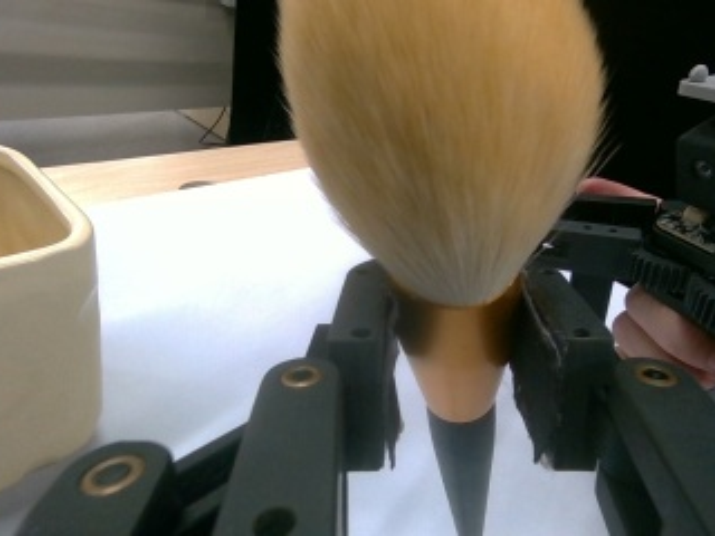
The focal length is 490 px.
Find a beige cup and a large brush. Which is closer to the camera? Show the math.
Beige cup: at (14, 275), depth ≈ 14.2 cm
Large brush: at (445, 88), depth ≈ 6.1 cm
Compare the depths: 6.1 < 14.2
Answer: large brush
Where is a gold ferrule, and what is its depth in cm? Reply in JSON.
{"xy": [454, 340], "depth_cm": 9.2}
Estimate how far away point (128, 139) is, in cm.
159.5
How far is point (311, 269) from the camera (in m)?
0.37
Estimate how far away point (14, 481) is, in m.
0.19
